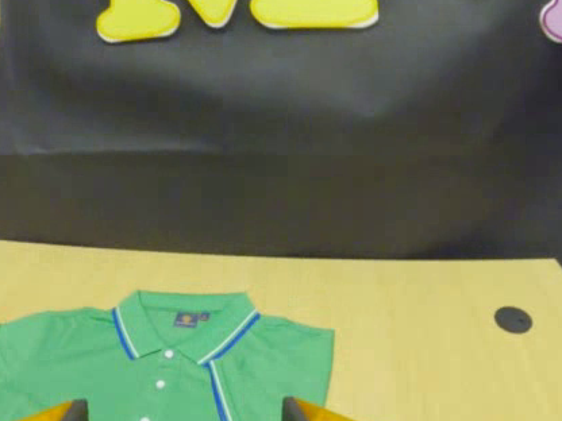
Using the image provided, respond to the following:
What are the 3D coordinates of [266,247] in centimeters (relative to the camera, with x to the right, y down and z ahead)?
(-2.0, 6.2, 63.8)

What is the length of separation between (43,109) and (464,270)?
26.42 inches

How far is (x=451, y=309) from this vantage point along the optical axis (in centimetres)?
52.7

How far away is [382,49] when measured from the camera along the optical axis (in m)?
0.48

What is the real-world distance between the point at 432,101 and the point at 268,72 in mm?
212

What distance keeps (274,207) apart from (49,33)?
1.385 ft

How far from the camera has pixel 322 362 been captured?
0.44m

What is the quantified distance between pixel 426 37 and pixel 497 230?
335mm

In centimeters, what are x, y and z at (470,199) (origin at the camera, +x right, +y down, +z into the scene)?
(27.7, -2.0, 58.1)

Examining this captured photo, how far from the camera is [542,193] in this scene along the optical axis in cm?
56.7

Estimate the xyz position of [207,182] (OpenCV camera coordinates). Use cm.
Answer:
(-10.0, -4.3, 58.3)

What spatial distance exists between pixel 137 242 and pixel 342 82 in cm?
40.7

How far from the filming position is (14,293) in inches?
20.50

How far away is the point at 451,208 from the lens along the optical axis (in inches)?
23.26

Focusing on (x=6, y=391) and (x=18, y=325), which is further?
(x=18, y=325)

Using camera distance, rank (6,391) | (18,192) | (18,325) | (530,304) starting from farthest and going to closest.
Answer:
(18,192) > (530,304) > (18,325) > (6,391)

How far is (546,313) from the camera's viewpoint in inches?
19.81

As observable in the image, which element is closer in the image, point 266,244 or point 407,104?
point 407,104

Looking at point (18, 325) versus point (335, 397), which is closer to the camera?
point (335, 397)

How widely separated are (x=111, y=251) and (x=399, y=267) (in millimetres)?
444

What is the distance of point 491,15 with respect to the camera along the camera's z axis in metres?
0.45

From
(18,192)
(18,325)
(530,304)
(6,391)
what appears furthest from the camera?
(18,192)

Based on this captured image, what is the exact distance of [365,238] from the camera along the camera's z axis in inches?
24.53
